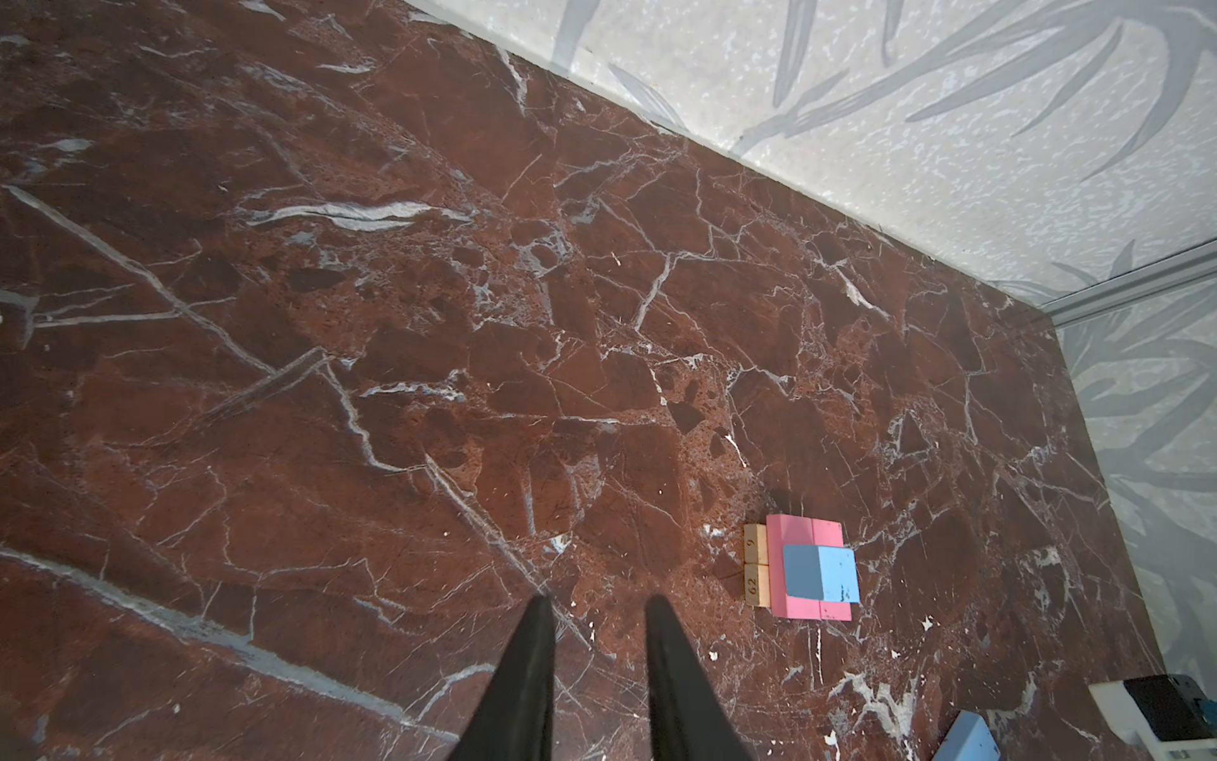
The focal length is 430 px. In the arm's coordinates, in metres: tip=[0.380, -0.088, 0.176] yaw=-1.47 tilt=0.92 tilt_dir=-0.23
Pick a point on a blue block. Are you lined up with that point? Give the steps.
Blue block: at (821, 569)
Spot straight below the gripper: (481, 590)
Gap right in the picture ≈ 0.188 m
Gap up in the picture ≈ 0.009 m
Picture right, in the arm's axes = (cos(yaw), sin(yaw)) = (cos(-1.47), sin(-1.47)) = (0.101, -0.995)
Picture up, in the arm's axes = (-sin(yaw), cos(yaw)) = (0.995, 0.101)
Move = gap right × picture right + gap up × picture up = 0.188 × (0.101, -0.995) + 0.009 × (0.995, 0.101) = (0.028, -0.186) m
Target = tip + move = (0.380, -0.088) + (0.028, -0.186) = (0.408, -0.274) m
Length of the move = √(0.028² + (-0.186)²) = 0.188 m
Lined up (within 0.02 m)? 0.188 ≥ 0.02, so no
